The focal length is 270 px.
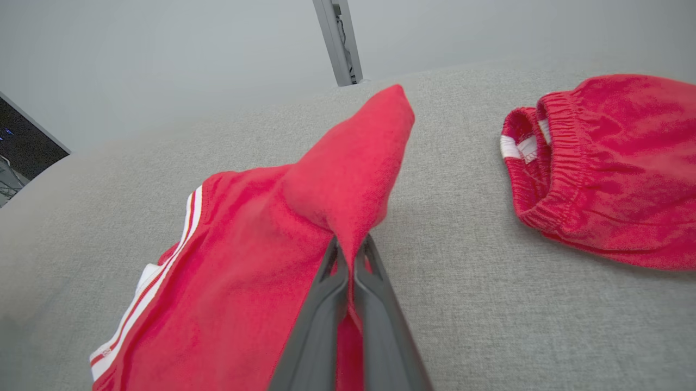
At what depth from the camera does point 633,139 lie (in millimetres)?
153

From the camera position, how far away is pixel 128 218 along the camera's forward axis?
0.930 ft

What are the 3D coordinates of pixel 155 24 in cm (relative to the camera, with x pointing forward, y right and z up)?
(58.0, -42.8, 38.0)

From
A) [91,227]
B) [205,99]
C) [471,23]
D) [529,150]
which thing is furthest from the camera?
[205,99]

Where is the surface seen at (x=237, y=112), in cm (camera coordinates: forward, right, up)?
(41.4, -17.0, 12.7)

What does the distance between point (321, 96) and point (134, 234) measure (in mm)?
279

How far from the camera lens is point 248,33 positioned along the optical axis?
0.588m

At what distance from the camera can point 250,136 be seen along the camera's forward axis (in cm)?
33.9

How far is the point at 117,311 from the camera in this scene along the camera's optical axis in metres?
0.209

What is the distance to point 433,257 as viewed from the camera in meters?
0.175

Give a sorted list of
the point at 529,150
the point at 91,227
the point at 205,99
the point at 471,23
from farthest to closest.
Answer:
1. the point at 205,99
2. the point at 471,23
3. the point at 91,227
4. the point at 529,150

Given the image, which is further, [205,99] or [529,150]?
[205,99]

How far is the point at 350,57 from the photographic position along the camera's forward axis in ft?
2.061

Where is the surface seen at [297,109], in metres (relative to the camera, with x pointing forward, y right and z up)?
(0.369, -0.069, 0.117)

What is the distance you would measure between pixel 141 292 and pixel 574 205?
0.299 metres

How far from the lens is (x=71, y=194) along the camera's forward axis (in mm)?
370

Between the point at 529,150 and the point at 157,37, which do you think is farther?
the point at 157,37

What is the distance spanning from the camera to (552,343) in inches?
5.21

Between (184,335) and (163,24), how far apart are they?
2.299ft

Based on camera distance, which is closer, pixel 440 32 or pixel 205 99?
pixel 440 32

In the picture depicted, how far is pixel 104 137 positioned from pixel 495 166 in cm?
109.5

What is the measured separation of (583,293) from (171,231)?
0.313 m

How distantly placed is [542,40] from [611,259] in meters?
0.612
